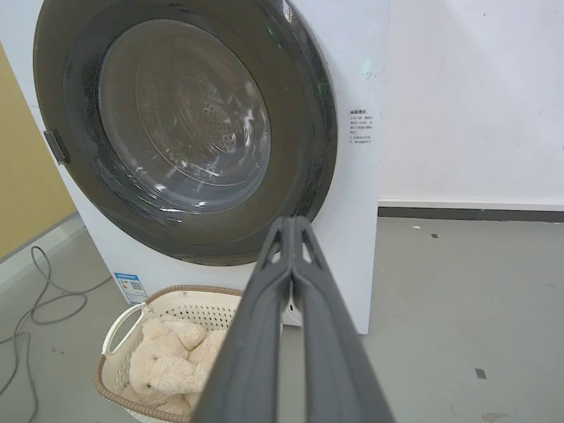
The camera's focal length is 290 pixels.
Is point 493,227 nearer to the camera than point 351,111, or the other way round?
point 351,111
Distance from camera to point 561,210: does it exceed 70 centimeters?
yes
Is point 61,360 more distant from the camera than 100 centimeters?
no
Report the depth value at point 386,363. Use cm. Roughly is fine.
about 58 centimeters
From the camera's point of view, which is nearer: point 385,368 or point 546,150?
point 385,368
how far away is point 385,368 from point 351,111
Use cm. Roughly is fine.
about 50 centimeters
